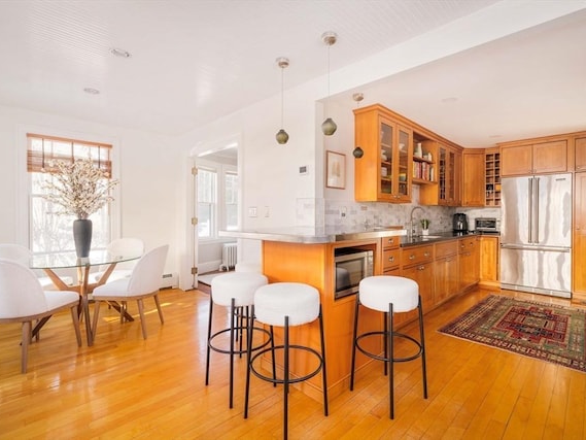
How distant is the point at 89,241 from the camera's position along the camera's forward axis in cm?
315

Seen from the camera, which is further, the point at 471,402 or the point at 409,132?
the point at 409,132

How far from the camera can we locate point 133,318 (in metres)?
3.48

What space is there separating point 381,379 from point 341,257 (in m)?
0.97

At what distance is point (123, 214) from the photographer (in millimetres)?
4505

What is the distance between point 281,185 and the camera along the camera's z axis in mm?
3190

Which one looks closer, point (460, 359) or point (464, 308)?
point (460, 359)

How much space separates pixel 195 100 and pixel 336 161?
175 cm

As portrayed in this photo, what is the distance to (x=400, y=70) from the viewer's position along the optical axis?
7.33 ft

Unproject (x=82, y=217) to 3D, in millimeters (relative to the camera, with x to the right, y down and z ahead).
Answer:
(-2139, -22, 3150)

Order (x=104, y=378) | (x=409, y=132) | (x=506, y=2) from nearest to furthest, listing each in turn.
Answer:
1. (x=506, y=2)
2. (x=104, y=378)
3. (x=409, y=132)

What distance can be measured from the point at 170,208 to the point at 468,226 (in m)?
5.40

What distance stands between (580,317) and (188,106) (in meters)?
5.22

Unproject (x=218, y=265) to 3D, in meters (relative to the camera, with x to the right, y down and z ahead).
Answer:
(-1.51, 0.93, 6.23)

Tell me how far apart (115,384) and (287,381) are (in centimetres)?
143

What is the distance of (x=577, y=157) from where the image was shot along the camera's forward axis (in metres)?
4.05

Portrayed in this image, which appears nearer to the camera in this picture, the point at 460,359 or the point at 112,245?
the point at 460,359

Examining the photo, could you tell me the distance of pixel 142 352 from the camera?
268 centimetres

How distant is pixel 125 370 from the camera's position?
238 cm

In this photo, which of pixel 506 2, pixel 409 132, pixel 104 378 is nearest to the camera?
pixel 506 2

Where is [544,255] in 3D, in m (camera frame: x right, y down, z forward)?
(3.76, 0.52, 4.29)

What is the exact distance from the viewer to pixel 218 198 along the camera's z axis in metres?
6.03

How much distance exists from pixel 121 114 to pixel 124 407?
3435 mm
